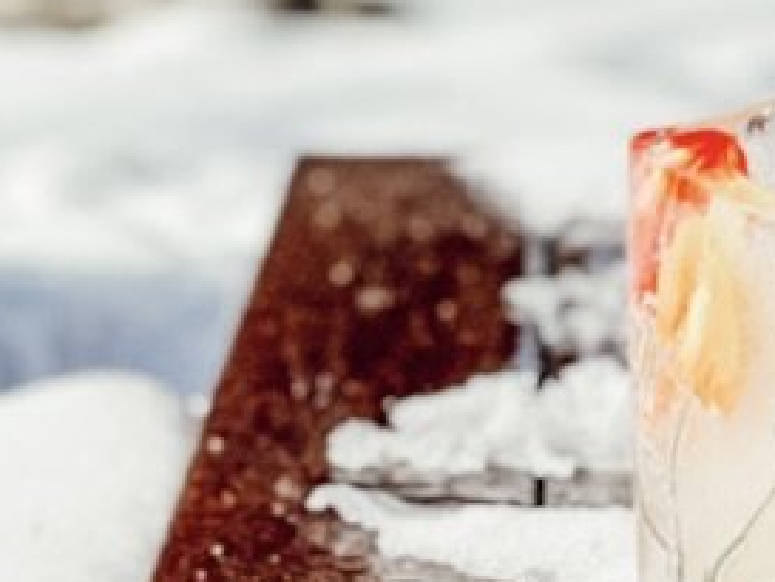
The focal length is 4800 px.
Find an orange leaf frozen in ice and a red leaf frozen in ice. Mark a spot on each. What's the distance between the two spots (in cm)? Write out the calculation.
Orange leaf frozen in ice: pixel (702, 305), depth ≈ 93.2 cm
Red leaf frozen in ice: pixel (674, 188), depth ≈ 94.1 cm
Offset in the image plane ≈ 2.5 cm
Depth offset = 94.1 - 93.2 = 0.9 cm
Straight-line distance = sqrt(offset in the image plane^2 + depth offset^2) = sqrt(2.5^2 + 0.9^2) = 2.7 cm
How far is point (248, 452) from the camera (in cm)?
111.2
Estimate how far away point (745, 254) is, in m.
0.923
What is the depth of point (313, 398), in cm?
115.5
